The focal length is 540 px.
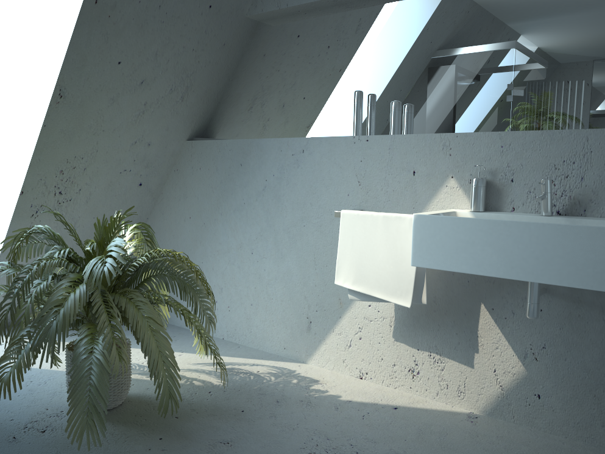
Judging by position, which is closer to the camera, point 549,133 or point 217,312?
point 549,133

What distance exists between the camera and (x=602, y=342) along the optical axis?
6.79ft

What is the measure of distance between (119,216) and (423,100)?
148 centimetres

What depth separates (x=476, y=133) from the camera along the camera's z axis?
7.56 ft

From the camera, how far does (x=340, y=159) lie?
273 cm

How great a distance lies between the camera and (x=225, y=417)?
2303 mm

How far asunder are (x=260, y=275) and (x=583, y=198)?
173 cm

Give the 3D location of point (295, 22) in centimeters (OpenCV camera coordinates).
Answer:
(-4, -113, 299)

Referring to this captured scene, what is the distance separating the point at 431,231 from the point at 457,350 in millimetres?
698

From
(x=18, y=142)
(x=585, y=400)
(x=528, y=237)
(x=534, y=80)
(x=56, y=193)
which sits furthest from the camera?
(x=56, y=193)

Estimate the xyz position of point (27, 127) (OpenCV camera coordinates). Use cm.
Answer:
(-141, -51, 277)

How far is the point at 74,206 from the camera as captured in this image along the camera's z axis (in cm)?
319

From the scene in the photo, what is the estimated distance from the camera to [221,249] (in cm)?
331

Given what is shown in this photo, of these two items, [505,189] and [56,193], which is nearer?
[505,189]

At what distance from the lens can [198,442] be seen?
2082 mm

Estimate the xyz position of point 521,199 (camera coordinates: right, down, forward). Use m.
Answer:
(0.90, -0.11, 2.21)

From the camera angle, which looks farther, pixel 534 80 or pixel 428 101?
pixel 428 101

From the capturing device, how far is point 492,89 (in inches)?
93.2

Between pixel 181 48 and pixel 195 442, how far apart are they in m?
1.99

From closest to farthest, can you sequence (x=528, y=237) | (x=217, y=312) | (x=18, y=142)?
(x=528, y=237), (x=18, y=142), (x=217, y=312)

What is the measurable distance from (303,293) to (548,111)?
58.6 inches

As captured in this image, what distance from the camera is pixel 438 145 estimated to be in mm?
2410

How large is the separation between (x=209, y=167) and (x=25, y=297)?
146 cm
